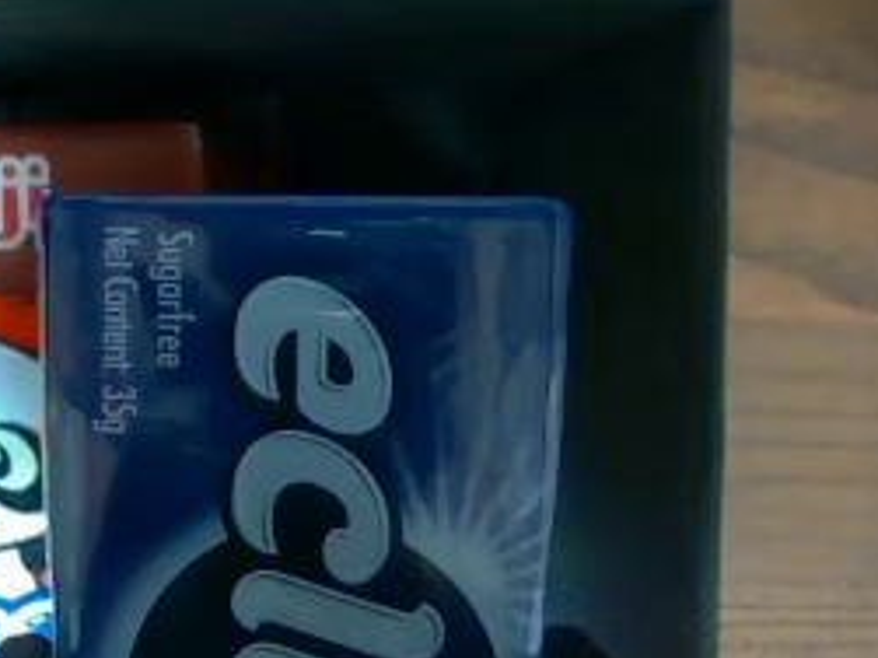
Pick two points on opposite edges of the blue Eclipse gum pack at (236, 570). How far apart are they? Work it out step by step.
True span ≈ 3.4 cm
Endpoints: (54, 570), (543, 570)
Span in the image = 543 - 54 = 489 px
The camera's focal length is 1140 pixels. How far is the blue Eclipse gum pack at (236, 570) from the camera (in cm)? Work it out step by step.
Depth = focal length × true span / span in the image = 1140 × 3.4 / 489 = 7.9 cm
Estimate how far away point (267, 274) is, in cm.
7.8
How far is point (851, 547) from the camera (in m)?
0.188
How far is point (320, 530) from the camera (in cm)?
7.8
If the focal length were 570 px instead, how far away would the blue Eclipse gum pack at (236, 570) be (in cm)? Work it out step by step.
Depth = focal length × true span / span in the image = 570 × 3.4 / 489 = 4.0 cm
